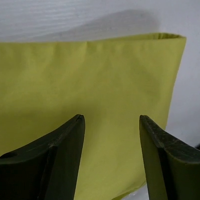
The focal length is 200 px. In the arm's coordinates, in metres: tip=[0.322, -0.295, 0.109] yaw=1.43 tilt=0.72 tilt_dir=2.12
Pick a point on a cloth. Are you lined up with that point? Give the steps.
Cloth: pixel (58, 84)
Going straight down, the gripper lands at: (75, 88)
Error right in the image ≈ -0.016 m
Error up in the image ≈ 0.007 m
Image right, in the arm's axes = (cos(yaw), sin(yaw)) = (cos(1.43), sin(1.43)) = (0.140, 0.990)
Image up, in the arm's axes = (-sin(yaw), cos(yaw)) = (-0.990, 0.140)
Move = error right × image right + error up × image up = -0.016 × (0.140, 0.990) + 0.007 × (-0.990, 0.140) = (-0.009, -0.015) m
New position = tip + move = (0.322, -0.295) + (-0.009, -0.015) = (0.313, -0.310) m
Length of the move = √((-0.009)² + (-0.015)²) = 0.017 m
Lined up (within 0.02 m)? 0.017 < 0.02, so yes
